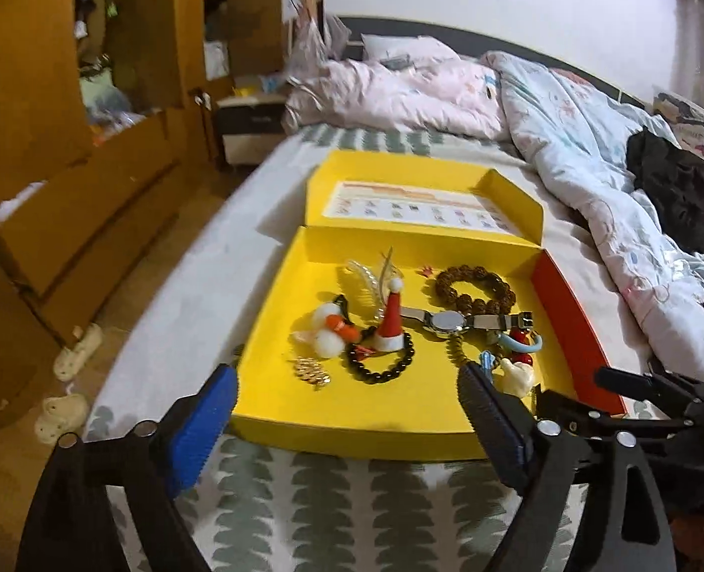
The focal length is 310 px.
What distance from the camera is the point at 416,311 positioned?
1.050 feet

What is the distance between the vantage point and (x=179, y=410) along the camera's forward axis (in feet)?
0.270

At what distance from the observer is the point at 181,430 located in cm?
7.3

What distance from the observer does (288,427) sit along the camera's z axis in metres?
0.192

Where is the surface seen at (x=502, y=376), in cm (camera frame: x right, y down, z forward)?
(14.3, 8.5, 26.0)

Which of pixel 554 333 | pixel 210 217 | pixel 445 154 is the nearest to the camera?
pixel 554 333

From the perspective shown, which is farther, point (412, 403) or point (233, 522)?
point (412, 403)

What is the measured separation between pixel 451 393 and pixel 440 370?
0.087 ft

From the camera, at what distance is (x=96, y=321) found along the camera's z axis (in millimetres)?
798

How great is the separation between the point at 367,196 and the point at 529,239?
0.255m

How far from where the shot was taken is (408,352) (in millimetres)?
286

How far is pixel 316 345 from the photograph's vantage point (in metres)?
0.277

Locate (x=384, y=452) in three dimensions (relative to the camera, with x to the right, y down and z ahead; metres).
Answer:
(0.025, 0.124, 0.206)

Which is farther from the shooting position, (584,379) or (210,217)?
(210,217)

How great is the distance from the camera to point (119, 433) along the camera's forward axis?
21.6cm

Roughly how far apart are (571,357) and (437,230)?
22.6 cm

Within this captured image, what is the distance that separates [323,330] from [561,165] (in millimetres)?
709

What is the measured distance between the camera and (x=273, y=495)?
0.199 meters

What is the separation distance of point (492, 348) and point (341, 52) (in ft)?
4.718

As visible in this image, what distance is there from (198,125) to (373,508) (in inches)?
65.09

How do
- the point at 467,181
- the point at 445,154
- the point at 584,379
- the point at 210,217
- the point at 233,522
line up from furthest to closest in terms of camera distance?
the point at 210,217, the point at 445,154, the point at 467,181, the point at 584,379, the point at 233,522

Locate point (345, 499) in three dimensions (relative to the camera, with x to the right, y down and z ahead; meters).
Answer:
(-0.004, 0.169, 0.203)

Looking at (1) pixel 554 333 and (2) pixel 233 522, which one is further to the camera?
(1) pixel 554 333
